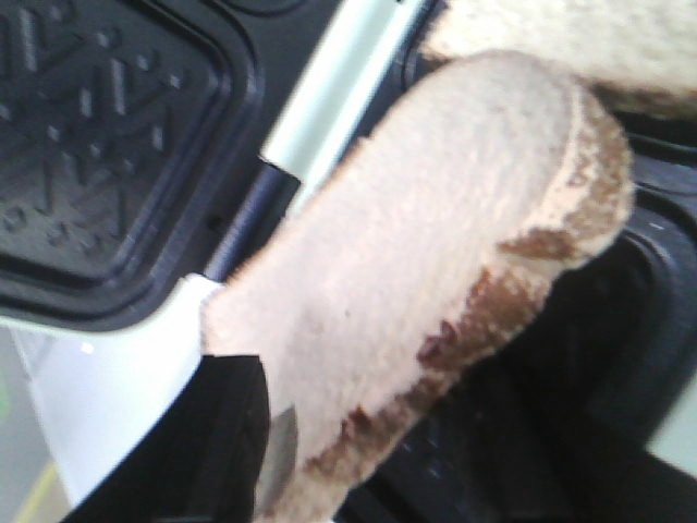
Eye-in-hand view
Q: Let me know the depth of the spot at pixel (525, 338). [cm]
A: Estimated at 15 cm.
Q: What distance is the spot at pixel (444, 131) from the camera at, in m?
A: It's roughly 0.13 m from the lens.
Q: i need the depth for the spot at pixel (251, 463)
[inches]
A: Depth: 4 in.
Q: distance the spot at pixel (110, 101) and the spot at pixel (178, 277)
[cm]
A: Around 7 cm.
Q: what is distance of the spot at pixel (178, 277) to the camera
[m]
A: Approximately 0.21 m.
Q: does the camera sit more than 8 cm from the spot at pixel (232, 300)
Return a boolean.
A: True
